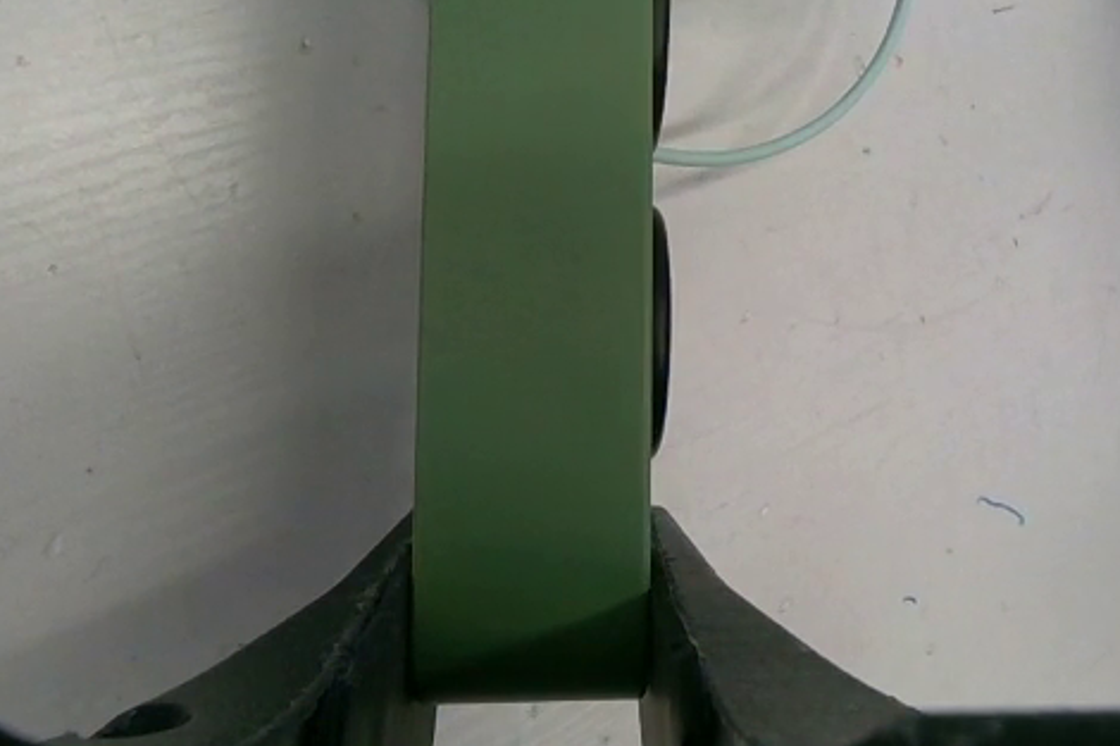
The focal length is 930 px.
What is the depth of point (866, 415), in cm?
24.1
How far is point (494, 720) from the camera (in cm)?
18.8
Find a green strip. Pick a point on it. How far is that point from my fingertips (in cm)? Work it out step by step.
Where the fingertips would meet: at (545, 519), depth ≈ 14.8 cm
Green strip: at (530, 535), depth ≈ 10.9 cm
Ahead = object depth − fingertip depth = 10.9 − 14.8 = -3.9 cm
Right of the fingertips ≈ 0.0 cm
Down from the fingertips ≈ -0.4 cm
Straight-line distance = √(ahead² + right² + down²) = √((-3.9)² + 0.0² + (-0.4)²) = 3.9 cm
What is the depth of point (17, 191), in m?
0.142
